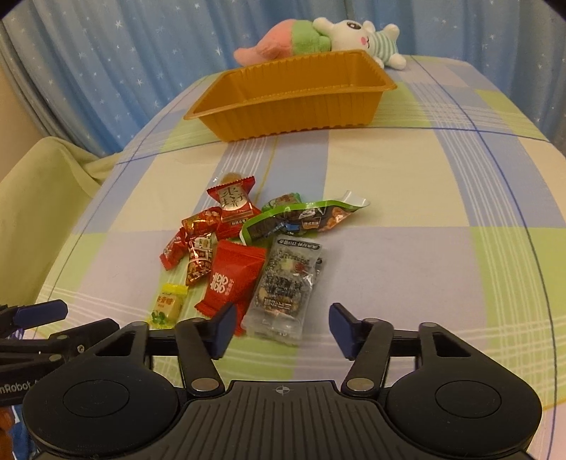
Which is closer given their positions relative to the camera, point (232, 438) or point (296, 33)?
point (232, 438)

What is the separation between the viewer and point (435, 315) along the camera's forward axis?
0.553 ft

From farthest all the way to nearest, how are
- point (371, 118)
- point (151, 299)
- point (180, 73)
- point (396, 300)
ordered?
point (180, 73), point (371, 118), point (151, 299), point (396, 300)

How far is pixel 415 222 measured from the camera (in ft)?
0.72

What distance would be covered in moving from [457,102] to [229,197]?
40.3 cm

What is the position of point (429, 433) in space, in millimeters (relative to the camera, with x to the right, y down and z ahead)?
(30, 38, 37)

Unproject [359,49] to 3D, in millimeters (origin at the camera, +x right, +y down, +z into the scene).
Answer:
(153, -389, 403)

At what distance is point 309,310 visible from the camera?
197mm

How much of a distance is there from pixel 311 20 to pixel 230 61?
29.1 centimetres

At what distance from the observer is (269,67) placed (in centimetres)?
40.6

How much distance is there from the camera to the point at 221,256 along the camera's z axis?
0.21 meters

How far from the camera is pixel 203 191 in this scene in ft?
1.03

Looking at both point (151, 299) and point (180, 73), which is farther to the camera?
point (180, 73)

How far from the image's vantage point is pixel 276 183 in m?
0.29

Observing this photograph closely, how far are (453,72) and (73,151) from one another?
4.942ft

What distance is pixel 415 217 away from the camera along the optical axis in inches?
8.78

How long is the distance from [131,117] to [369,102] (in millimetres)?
1074

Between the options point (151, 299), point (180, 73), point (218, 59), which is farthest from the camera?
point (180, 73)

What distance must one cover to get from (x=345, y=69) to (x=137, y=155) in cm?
42.3

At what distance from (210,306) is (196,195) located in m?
0.16

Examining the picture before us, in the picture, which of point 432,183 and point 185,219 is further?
point 185,219

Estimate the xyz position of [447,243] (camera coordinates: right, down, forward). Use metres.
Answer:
(0.144, -0.002, 0.199)

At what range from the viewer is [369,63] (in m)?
0.31
